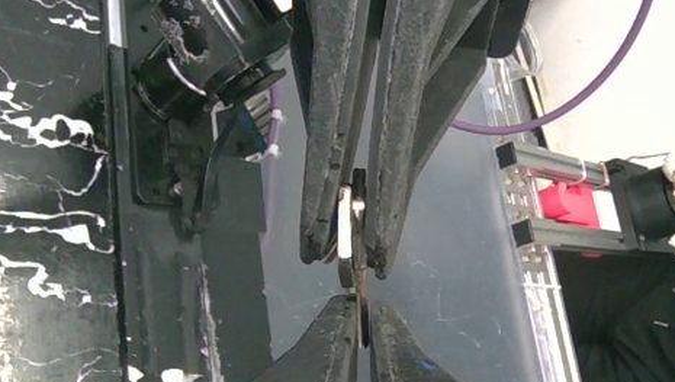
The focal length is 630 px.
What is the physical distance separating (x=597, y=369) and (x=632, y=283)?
0.158 meters

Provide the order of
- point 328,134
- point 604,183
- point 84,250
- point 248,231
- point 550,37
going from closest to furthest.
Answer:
point 328,134
point 84,250
point 248,231
point 604,183
point 550,37

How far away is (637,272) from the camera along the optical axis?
1.012 metres

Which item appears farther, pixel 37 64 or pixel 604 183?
pixel 604 183

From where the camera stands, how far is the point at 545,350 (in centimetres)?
76.2

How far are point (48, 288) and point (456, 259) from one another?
1.416 ft

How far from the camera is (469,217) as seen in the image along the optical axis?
74.6cm

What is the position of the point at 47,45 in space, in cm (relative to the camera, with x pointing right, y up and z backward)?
(-21.1, 10.5, -47.6)

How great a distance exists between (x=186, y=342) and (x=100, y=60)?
0.226m

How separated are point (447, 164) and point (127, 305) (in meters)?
0.432

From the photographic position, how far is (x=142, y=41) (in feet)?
1.700

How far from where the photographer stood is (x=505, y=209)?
803 millimetres

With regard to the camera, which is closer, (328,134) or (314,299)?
(328,134)

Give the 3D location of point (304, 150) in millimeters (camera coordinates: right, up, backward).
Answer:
(-31, 38, -607)

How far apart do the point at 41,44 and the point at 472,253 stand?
484mm

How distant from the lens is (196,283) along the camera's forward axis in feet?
1.597

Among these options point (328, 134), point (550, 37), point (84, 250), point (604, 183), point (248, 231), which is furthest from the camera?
point (550, 37)

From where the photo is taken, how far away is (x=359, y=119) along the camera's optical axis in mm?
123

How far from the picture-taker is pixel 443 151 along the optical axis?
0.756 metres

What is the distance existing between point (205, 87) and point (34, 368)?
209 millimetres

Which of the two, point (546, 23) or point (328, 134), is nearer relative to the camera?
point (328, 134)

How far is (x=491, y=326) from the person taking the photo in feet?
2.313

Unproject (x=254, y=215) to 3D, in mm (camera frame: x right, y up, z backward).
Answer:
(-70, -22, -543)
